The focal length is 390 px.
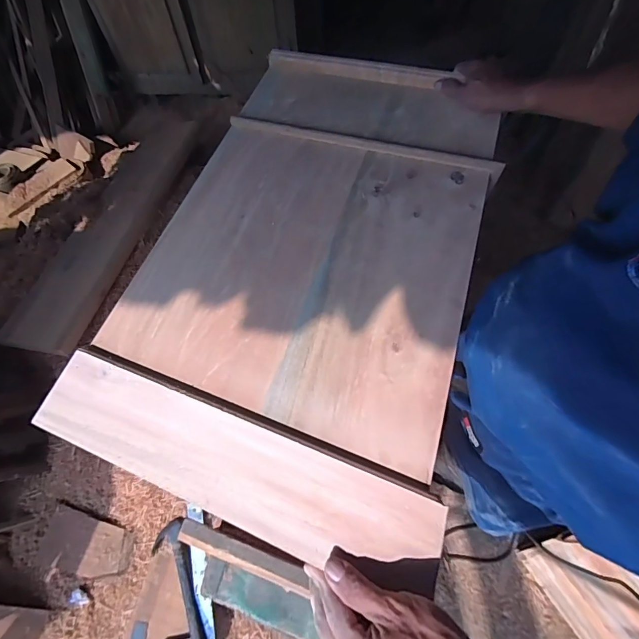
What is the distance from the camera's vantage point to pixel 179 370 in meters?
0.439

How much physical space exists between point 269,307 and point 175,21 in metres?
2.011

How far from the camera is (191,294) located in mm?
476

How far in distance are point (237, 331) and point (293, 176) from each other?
0.820 ft

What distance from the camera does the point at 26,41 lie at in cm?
176.4

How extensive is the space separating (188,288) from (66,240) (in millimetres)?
1045

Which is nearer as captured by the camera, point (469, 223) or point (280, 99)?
point (469, 223)

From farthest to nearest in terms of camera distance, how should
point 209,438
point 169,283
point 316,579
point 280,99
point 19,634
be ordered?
point 19,634
point 280,99
point 169,283
point 209,438
point 316,579

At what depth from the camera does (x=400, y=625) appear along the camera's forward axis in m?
0.313

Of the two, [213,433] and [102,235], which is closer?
[213,433]

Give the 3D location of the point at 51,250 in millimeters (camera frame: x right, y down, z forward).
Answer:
(-915, -234, 1208)

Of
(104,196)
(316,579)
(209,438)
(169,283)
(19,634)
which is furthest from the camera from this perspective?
(104,196)

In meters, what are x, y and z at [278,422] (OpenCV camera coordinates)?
(-0.046, 0.104, 0.419)

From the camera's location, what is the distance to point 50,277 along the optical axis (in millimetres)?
1106

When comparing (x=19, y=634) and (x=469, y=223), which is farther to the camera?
(x=19, y=634)

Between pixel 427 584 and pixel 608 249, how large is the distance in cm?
28.6

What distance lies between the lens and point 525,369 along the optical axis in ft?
1.170

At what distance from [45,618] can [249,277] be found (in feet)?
3.977

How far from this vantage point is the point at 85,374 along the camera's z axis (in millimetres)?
423

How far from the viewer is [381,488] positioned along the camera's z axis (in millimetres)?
384

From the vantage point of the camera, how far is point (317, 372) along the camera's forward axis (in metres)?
0.439

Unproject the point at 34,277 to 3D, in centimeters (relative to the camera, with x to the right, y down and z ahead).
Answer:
(-94.2, -14.0, 117.1)

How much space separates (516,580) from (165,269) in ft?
4.213
